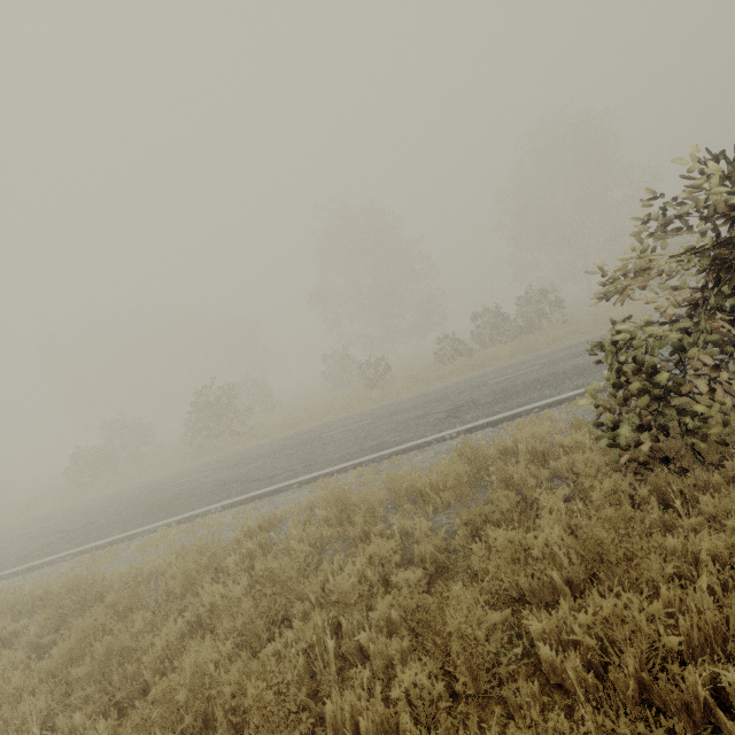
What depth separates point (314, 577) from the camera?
4.55m

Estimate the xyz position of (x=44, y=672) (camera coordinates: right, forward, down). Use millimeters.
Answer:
(-3869, 4398, 3649)

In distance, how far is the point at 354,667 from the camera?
3203 millimetres

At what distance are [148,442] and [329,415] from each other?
15.5m

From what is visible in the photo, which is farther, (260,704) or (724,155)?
(724,155)

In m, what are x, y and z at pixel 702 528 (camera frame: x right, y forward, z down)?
(3.17, 3.48, 1.53)

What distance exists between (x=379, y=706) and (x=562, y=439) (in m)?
4.62

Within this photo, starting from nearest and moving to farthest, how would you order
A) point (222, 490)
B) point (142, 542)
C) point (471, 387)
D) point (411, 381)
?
point (142, 542) → point (222, 490) → point (471, 387) → point (411, 381)

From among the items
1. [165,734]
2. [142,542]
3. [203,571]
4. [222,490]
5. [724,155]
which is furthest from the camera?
[222,490]

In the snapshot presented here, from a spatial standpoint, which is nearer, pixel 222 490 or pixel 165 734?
pixel 165 734

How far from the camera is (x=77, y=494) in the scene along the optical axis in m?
20.0

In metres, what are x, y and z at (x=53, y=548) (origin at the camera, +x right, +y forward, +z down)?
(-8.35, 9.77, 4.81)

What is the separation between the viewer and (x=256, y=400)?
2814cm

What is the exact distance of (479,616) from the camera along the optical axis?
3029 millimetres

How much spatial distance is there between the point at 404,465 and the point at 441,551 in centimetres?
340

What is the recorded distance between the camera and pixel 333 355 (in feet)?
93.3

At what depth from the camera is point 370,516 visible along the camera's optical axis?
5359 millimetres

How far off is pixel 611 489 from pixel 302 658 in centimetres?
385

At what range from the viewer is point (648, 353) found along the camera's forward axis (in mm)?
3855

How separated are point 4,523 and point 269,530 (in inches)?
805

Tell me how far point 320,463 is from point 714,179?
8.59 m

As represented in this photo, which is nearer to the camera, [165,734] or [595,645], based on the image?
[595,645]
